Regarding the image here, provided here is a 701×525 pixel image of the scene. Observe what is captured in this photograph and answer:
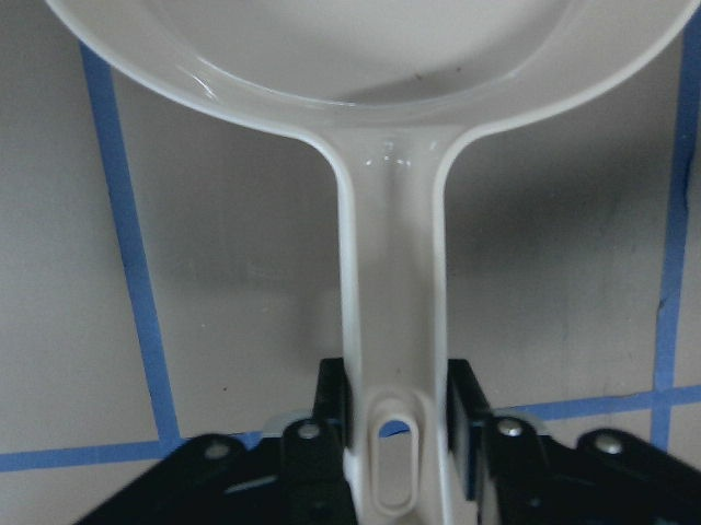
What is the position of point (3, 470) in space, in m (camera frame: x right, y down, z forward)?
(-0.169, 0.100, 0.242)

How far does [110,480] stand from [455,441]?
0.194 metres

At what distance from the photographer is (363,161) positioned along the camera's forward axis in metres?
0.149

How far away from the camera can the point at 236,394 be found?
0.239 m

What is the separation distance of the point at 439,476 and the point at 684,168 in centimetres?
17.5

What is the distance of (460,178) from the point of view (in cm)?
21.9

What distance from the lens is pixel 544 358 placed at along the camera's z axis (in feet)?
0.798

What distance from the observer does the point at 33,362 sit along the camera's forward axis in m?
0.229

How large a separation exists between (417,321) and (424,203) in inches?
1.36

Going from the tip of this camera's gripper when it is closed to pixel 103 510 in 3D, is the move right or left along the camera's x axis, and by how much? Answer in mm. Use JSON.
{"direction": "left", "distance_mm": 55}

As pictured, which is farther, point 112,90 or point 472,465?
point 112,90

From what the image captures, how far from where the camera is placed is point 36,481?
0.803 feet

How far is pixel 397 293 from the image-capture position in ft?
0.504

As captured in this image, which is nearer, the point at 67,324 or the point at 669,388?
the point at 67,324

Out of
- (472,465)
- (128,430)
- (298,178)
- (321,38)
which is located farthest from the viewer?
(128,430)

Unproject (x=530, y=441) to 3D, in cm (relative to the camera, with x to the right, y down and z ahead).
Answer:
(3.5, 3.7, 10.5)

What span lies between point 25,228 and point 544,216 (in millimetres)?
222

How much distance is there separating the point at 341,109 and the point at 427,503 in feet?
0.459

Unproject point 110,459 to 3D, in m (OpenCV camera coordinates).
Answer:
(-0.119, 0.095, 0.244)

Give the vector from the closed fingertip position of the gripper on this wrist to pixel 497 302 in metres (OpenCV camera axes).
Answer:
(0.052, -0.020, 0.075)

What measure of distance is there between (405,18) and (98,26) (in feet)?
0.352

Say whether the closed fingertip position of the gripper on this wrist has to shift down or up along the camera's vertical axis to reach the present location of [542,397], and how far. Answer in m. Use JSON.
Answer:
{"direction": "down", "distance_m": 0.028}

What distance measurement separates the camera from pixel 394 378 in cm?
15.3

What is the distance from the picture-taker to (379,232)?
151 mm

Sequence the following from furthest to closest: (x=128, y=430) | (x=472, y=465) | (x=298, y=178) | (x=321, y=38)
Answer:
1. (x=128, y=430)
2. (x=298, y=178)
3. (x=321, y=38)
4. (x=472, y=465)

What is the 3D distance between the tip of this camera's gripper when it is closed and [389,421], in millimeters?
12
